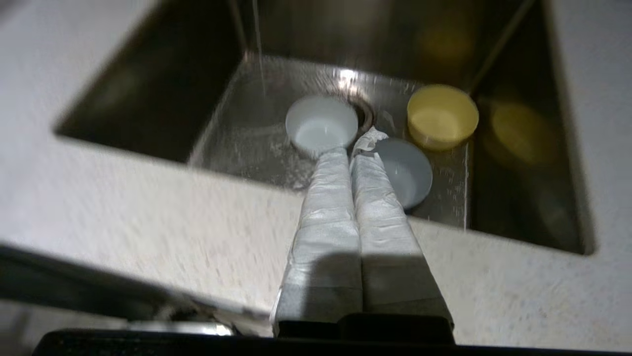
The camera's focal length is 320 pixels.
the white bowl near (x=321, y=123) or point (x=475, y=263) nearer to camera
point (x=475, y=263)
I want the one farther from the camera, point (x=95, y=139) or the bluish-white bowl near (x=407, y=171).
bluish-white bowl near (x=407, y=171)
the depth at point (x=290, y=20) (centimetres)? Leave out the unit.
57.5
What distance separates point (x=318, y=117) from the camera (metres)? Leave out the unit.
0.569
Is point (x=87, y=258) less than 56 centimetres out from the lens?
yep
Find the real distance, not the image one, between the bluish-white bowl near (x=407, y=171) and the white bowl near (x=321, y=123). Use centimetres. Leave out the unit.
17.2
